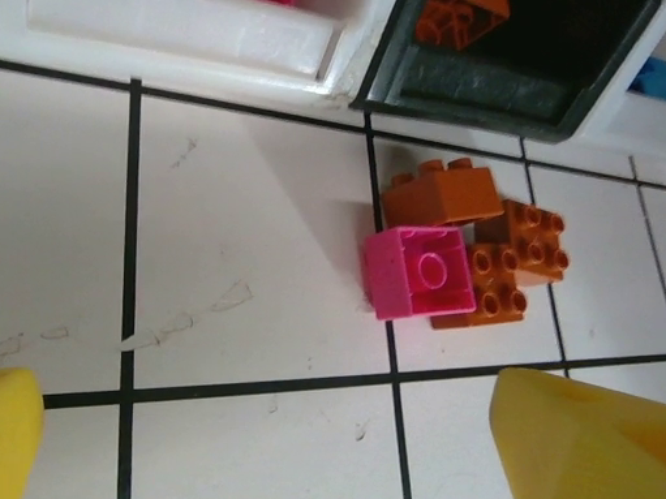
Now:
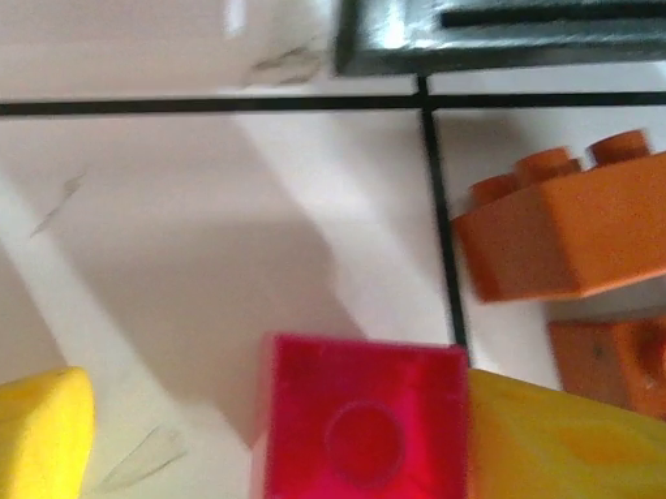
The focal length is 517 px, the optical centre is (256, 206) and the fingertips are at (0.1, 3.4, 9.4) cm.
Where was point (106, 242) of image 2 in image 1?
[212, 179]
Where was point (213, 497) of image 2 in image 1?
[267, 320]
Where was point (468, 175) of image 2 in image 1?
[386, 173]
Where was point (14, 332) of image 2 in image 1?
[163, 223]
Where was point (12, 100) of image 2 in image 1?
[165, 88]
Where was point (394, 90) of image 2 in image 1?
[356, 123]
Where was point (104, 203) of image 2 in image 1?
[211, 157]
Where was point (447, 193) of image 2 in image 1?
[377, 180]
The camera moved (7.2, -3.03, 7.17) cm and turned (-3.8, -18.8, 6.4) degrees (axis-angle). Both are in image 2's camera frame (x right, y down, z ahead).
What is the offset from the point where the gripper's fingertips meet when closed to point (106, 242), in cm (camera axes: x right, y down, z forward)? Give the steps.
Same point in image 1: (212, 179)
Lens distortion: small
Corrected for the turn = (212, 179) rotated by (3.8, 18.8, -6.4) degrees = (379, 139)
Shift in x = 379 - 106 = 273 px
Pixels from centre = 379 - 256 = 123 px
Depth = (focal length × move right - pixels from centre × move ahead) / shift = (517 × 7.2 - 123 × 7.17) / 273 = (3722.4 - 881.91) / 273 = 2840.49 / 273 = 10.4 cm
Right of the camera = (x - centre x) × depth / focal length = (106 - 256) × 10.4 / 517 = -3.0 cm
Down from the camera = (y - centre y) × depth / focal length = (242 - 206) × 10.4 / 517 = 0.7 cm
From the fingertips = (right, down, depth) - fingertips = (-3.0, 0.7, 10.4) - (0.1, 3.4, 9.4) = (-3.1, -2.7, 1.0) cm
Between the fingers? no
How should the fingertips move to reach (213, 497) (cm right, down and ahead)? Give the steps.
Same point in image 1: (267, 320)
Lens distortion: small
Corrected for the turn = (267, 320) rotated by (3.8, 18.8, -6.4) degrees = (455, 279)
Shift in x = 455 - 213 = 242 px
Pixels from centre = 455 - 256 = 199 px
Depth = (focal length × move right - pixels from centre × move ahead) / shift = (517 × 7.2 - 199 × 7.17) / 242 = (3722.4 - 1426.83) / 242 = 2295.57 / 242 = 9.5 cm
Right of the camera = (x - centre x) × depth / focal length = (213 - 256) × 9.5 / 517 = -0.8 cm
Down from the camera = (y - centre y) × depth / focal length = (497 - 206) × 9.5 / 517 = 5.3 cm
From the fingertips = (right, down, depth) - fingertips = (-0.8, 5.3, 9.5) - (0.1, 3.4, 9.4) = (-0.9, 1.9, 0.1) cm
Between the fingers? maybe
